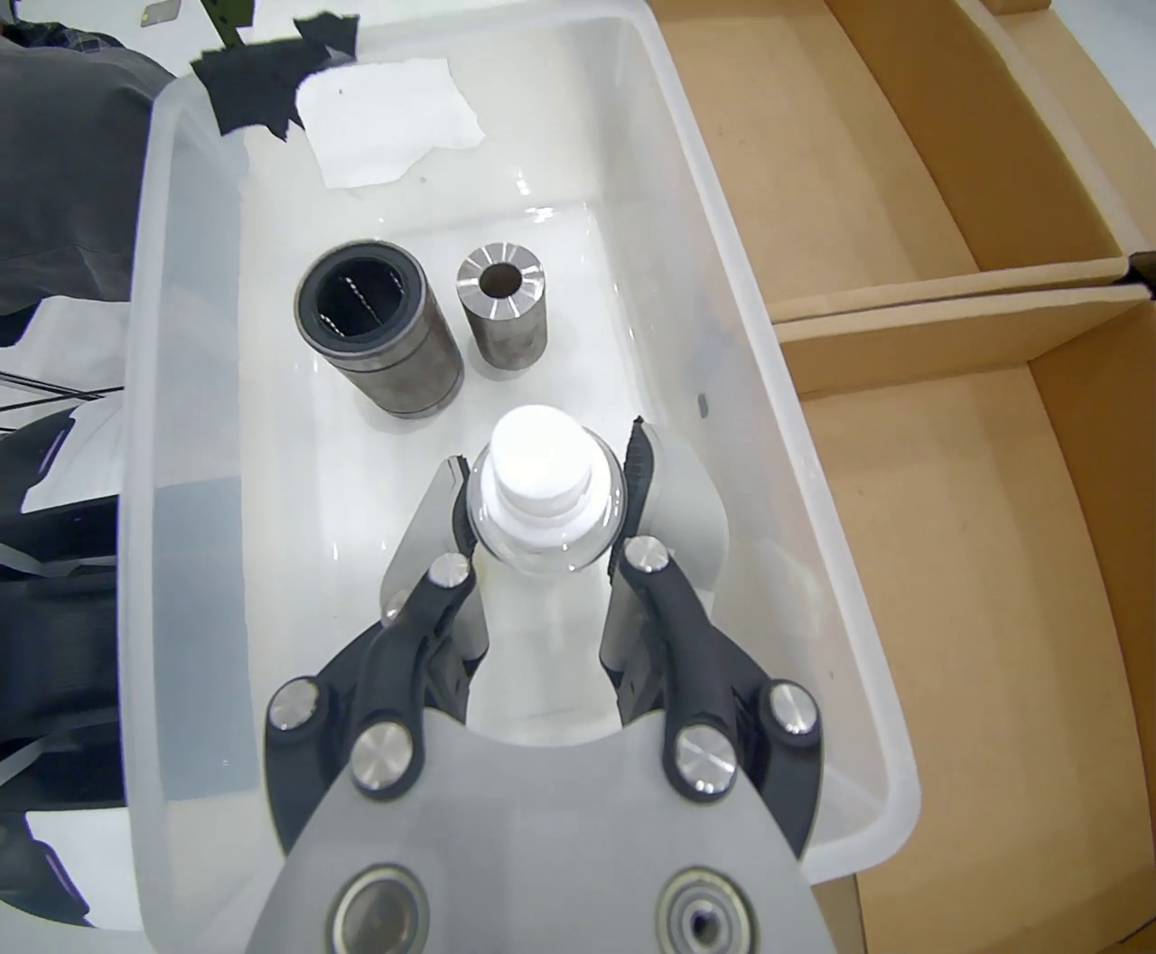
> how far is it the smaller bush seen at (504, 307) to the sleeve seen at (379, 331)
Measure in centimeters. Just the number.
5.1
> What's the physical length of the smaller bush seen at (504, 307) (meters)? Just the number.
0.060
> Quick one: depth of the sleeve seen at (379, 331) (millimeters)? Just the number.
157
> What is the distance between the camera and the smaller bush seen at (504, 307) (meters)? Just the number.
0.180
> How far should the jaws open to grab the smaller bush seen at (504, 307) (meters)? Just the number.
0.034
